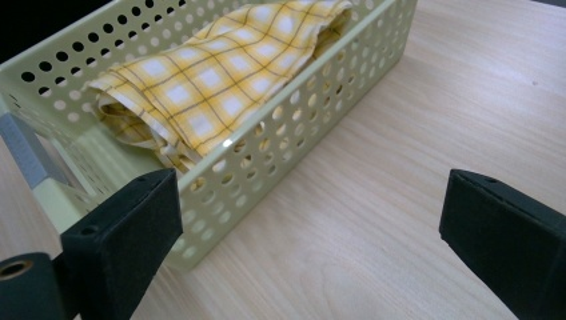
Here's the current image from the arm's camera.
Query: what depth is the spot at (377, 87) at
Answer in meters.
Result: 0.259 metres.
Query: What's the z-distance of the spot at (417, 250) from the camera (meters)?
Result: 0.180 metres.
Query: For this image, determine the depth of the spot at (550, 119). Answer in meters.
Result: 0.215 metres.
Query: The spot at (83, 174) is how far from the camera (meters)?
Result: 0.198 metres.
